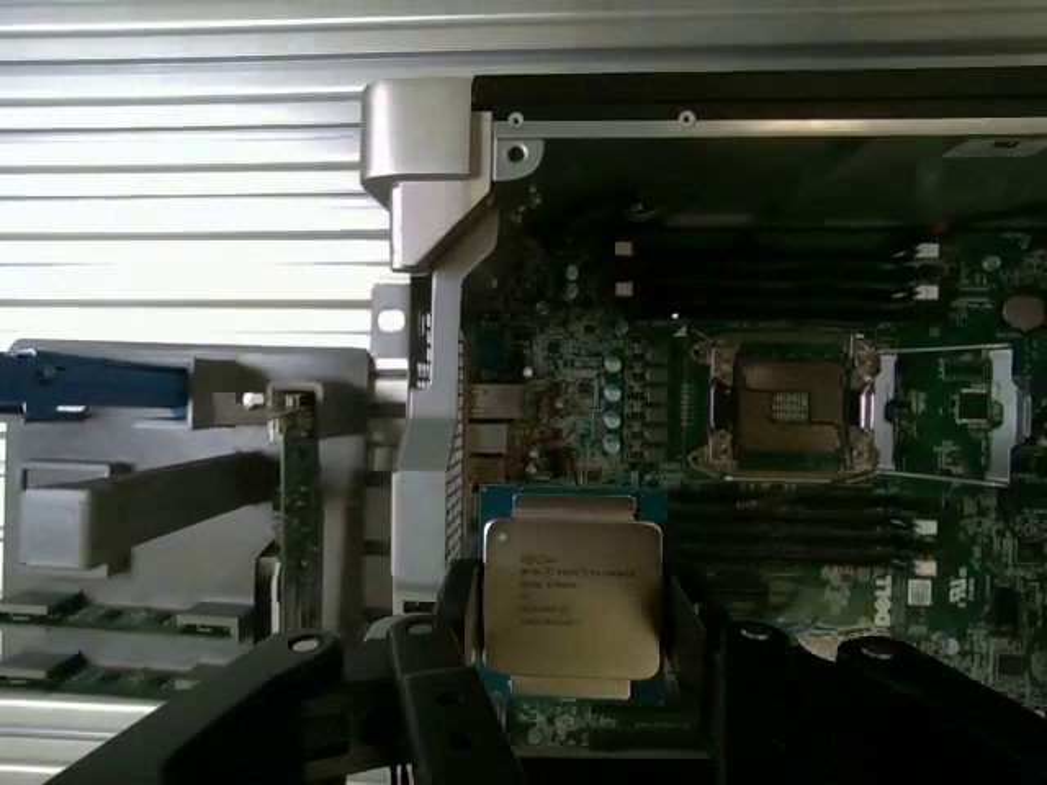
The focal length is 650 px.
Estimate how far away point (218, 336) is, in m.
0.374
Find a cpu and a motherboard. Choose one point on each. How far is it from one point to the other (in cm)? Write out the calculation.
Cpu: at (571, 589), depth: about 13.7 cm
Motherboard: at (876, 581), depth: about 33.1 cm
Difference in the image plane: about 18.1 cm
Depth difference = 33.1 - 13.7 = 19.4 cm
Straight-line distance = sqrt(difference in the image plane^2 + depth difference^2) = sqrt(18.1^2 + 19.4^2) = 26.5 cm
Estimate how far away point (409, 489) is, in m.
0.193
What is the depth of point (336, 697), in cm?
9.3
